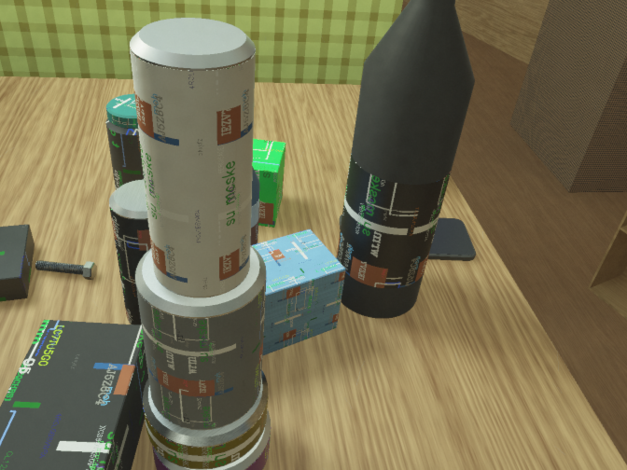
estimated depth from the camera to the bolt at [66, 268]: 0.570m
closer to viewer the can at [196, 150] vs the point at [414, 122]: The can at [196, 150]
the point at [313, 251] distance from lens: 0.521m
